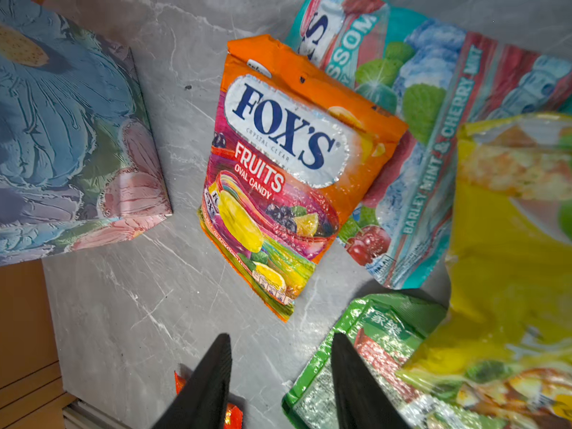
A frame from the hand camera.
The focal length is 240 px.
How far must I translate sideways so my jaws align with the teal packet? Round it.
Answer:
3 inches right
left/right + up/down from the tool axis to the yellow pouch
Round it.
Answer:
4 inches right / 2 inches up
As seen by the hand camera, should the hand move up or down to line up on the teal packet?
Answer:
Up
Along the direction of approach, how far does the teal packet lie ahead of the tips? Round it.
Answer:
Around 2 inches
